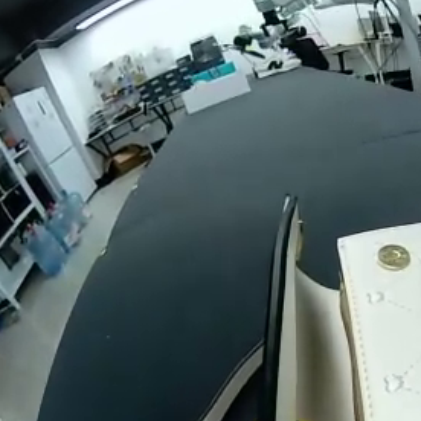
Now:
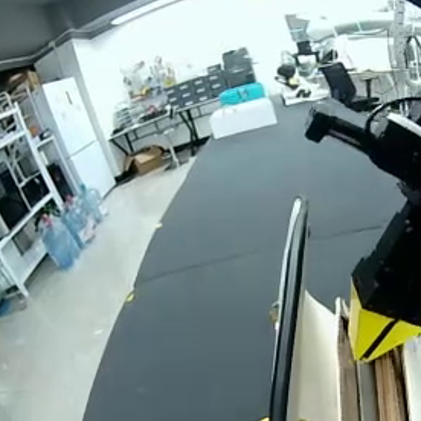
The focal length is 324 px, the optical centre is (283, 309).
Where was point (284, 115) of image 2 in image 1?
[258, 85]
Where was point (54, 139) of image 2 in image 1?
[30, 149]
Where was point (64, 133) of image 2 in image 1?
[40, 142]
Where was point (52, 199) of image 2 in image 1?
[34, 208]
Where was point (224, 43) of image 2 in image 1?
[192, 34]
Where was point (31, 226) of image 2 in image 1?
[16, 239]
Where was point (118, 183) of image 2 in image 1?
[99, 186]
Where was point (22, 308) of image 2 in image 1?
[15, 321]
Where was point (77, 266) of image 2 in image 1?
[65, 271]
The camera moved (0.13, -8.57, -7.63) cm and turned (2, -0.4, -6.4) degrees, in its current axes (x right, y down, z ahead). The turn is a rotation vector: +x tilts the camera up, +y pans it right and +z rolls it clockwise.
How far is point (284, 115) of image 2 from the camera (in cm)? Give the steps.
In image 1: (258, 85)
Lens distortion: too large to triangulate
Depth ≈ 154.0 cm
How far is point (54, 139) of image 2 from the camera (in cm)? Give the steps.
In image 1: (30, 149)
Lens distortion: too large to triangulate
Depth ≈ 301.9 cm
